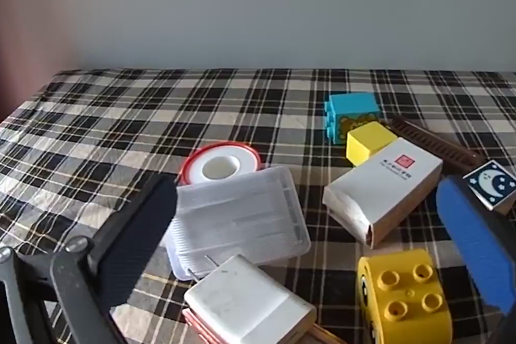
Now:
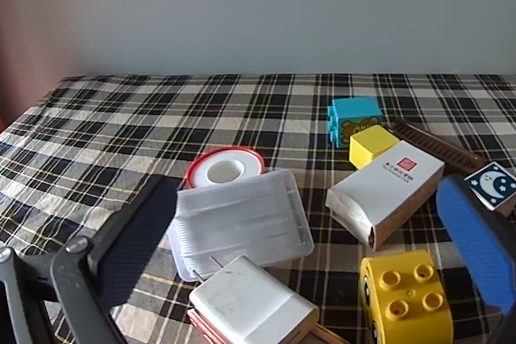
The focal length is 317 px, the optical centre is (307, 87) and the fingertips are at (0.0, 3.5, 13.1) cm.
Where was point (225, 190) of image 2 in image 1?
[220, 187]
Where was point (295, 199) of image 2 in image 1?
[291, 196]
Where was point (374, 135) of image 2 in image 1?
[371, 132]
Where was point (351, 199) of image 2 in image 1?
[348, 196]
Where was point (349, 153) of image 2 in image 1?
[346, 149]
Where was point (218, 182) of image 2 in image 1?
[213, 178]
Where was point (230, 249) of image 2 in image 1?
[225, 247]
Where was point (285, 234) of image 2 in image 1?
[282, 232]
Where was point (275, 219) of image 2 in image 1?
[271, 217]
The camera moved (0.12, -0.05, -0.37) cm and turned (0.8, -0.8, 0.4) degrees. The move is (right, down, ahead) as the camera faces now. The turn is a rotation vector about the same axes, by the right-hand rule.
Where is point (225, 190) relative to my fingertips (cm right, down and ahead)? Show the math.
Same point in image 1: (220, 187)
Lens distortion: small
With the camera's turn undone = (220, 187) rotated by (-0.8, 0.8, -0.4) degrees = (225, 192)
Shift in y = 192 − 190 = 2 px, too small to triangulate
Estimated depth ≈ 17.0 cm
Right of the camera ≈ -4.7 cm
Down from the camera ≈ 5.9 cm
Offset = (right, down, depth) − fingertips = (-4.7, 5.9, 17.0) − (0.0, 3.5, 13.1) = (-4.7, 2.4, 3.9) cm
Between the fingers? no
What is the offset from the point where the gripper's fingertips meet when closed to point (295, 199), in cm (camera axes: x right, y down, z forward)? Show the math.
Same point in image 1: (291, 196)
Lens distortion: small
With the camera's turn undone = (291, 196) rotated by (-0.8, 0.8, -0.4) degrees = (296, 201)
Shift in y = 201 − 199 = 2 px, too small to triangulate
Estimated depth ≈ 17.2 cm
Right of the camera ≈ -0.7 cm
Down from the camera ≈ 6.4 cm
Offset = (right, down, depth) − fingertips = (-0.7, 6.4, 17.2) − (0.0, 3.5, 13.1) = (-0.7, 2.9, 4.1) cm
Between the fingers? no
